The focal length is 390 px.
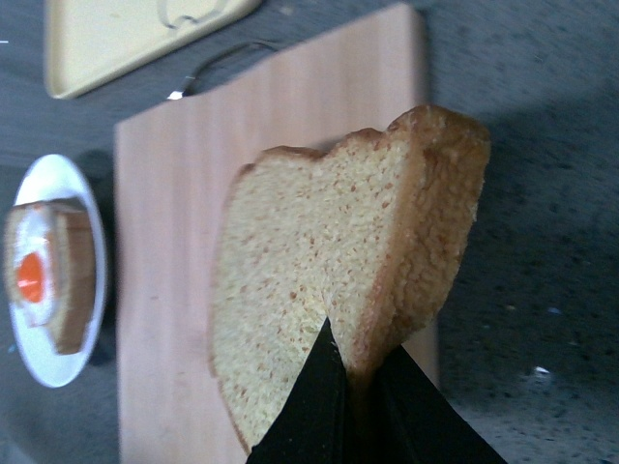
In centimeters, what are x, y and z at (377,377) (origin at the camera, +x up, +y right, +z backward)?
(-2.7, 1.3, -7.4)

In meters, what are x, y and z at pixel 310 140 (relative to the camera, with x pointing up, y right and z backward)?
(0.044, 0.000, -0.178)

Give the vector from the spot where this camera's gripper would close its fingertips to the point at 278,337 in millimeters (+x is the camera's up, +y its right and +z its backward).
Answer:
(-9, -18, -21)

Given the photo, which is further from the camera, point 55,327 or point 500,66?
point 55,327

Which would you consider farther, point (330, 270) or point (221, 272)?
point (221, 272)

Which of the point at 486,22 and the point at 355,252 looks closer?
the point at 355,252

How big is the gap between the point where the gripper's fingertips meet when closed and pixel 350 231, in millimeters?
26

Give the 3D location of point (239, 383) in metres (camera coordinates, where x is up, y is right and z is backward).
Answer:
(-0.053, -0.025, -0.138)

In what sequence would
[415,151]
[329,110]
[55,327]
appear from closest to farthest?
[415,151], [329,110], [55,327]

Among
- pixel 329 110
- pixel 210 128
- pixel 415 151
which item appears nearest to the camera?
pixel 415 151

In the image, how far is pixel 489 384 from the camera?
0.149m

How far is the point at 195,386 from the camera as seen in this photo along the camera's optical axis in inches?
9.09

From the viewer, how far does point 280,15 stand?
214 millimetres

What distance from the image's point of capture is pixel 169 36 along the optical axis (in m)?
0.272

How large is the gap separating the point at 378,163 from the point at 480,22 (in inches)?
4.28

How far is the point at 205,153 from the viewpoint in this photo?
226 millimetres

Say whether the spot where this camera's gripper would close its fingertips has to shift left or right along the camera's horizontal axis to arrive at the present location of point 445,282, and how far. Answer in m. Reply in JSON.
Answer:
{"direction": "right", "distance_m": 0.019}

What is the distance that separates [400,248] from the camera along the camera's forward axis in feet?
0.237

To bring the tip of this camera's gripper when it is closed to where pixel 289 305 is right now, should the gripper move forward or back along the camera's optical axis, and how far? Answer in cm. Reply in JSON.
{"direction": "forward", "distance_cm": 1.9}

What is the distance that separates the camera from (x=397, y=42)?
0.153m

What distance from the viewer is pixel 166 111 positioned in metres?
0.252

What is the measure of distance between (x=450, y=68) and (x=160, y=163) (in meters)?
0.187

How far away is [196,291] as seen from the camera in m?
0.230

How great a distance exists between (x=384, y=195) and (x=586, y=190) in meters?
0.094

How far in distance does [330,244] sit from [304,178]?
0.037m

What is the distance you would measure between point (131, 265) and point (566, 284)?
0.872 feet
